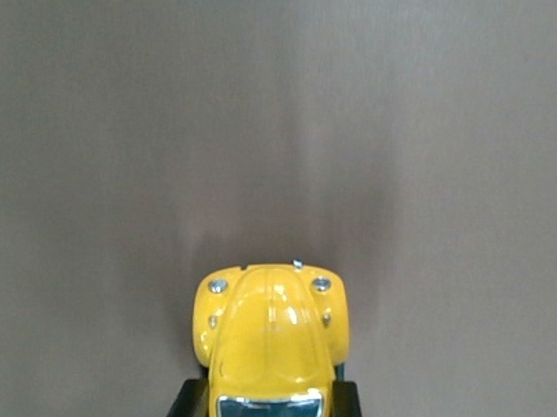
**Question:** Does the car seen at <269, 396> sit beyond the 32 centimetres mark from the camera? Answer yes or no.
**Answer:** No.

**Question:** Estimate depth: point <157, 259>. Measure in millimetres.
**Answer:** 178

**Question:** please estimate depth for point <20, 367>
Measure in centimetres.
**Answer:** 18

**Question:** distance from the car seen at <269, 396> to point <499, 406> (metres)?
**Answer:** 0.09

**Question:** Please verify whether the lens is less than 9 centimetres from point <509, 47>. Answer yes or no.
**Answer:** No.

